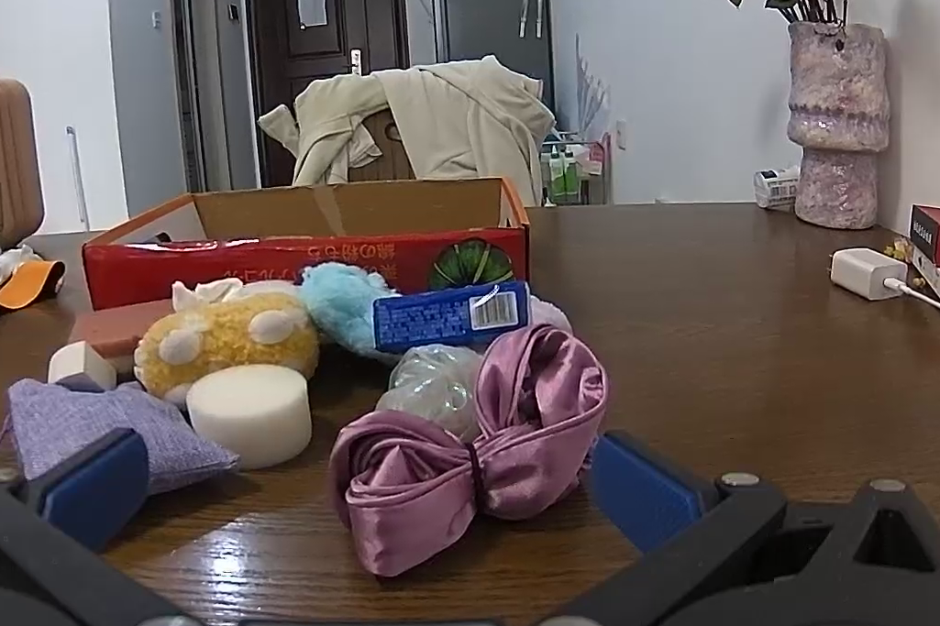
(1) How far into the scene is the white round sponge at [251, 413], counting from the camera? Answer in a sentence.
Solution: Looking through the camera, the white round sponge at [251, 413] is about 30.7 cm away.
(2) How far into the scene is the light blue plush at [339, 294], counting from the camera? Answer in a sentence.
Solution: Looking through the camera, the light blue plush at [339, 294] is about 39.0 cm away.
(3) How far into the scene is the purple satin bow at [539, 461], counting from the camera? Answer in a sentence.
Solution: Looking through the camera, the purple satin bow at [539, 461] is about 24.4 cm away.
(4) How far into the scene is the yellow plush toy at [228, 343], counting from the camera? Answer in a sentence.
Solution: Looking through the camera, the yellow plush toy at [228, 343] is about 36.4 cm away.
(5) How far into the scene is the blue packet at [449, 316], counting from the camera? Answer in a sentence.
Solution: Looking through the camera, the blue packet at [449, 316] is about 32.1 cm away.
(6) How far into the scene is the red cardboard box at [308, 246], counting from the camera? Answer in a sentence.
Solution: Looking through the camera, the red cardboard box at [308, 246] is about 46.4 cm away.
